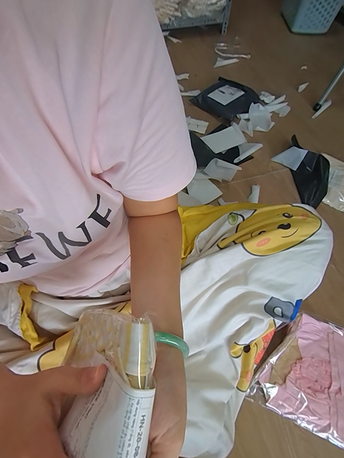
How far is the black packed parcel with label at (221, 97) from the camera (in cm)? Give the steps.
Endpoints: (190, 101), (259, 99)
True span ≈ 31.1 cm
Span in the image = √((259 - 190)² + (101 - 99)²) = 69 px
Focal length ≈ 210 px
Depth = focal length × true span / span in the image = 210 × 31.1 / 69 = 94.7 cm
